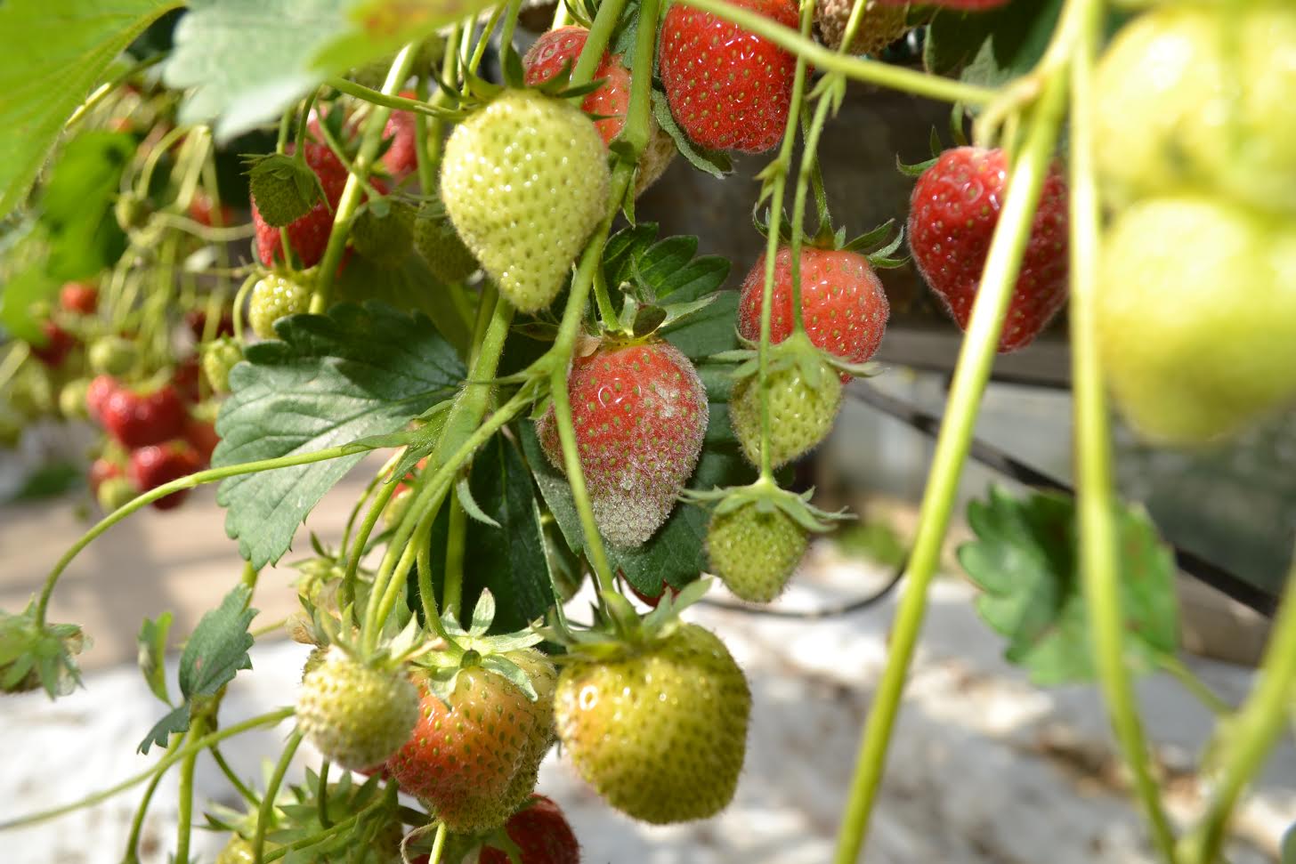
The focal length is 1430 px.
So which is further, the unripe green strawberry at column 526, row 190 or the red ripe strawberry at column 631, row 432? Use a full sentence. Of the unripe green strawberry at column 526, row 190 and the red ripe strawberry at column 631, row 432, the camera is farther from the red ripe strawberry.
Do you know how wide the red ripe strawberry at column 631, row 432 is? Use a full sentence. The breadth of the red ripe strawberry at column 631, row 432 is about 2.8 cm.
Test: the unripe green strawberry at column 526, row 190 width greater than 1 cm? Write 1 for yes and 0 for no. 1
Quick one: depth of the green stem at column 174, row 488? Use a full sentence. The green stem at column 174, row 488 has a depth from the camera of 25.4 cm.
